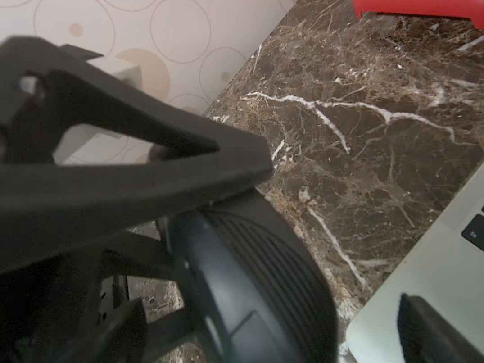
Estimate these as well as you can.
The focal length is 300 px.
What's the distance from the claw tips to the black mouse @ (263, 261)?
Something like 1.3 in.
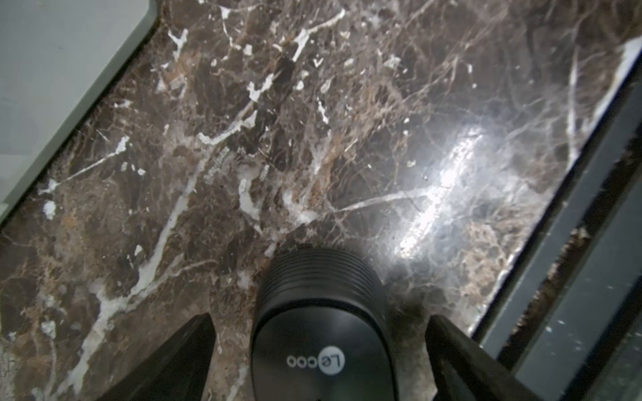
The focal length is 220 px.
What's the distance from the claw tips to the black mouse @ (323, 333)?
Something like 0.7 in.
